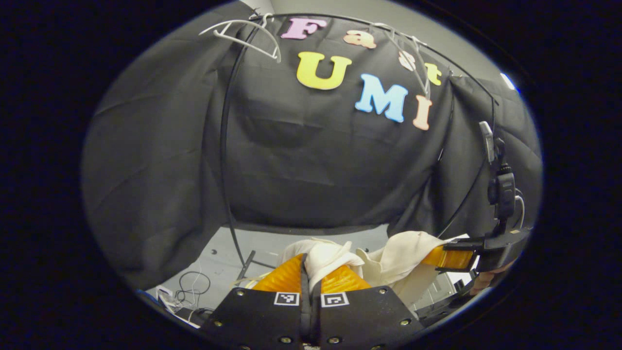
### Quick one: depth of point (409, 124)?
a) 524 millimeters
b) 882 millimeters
b) 882 millimeters

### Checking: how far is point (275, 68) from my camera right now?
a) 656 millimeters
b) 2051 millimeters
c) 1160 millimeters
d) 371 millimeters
a) 656 millimeters

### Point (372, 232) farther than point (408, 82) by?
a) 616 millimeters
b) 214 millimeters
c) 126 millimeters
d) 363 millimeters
a) 616 millimeters

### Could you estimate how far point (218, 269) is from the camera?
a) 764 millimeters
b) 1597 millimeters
a) 764 millimeters

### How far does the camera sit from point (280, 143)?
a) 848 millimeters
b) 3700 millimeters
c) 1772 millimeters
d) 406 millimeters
a) 848 millimeters

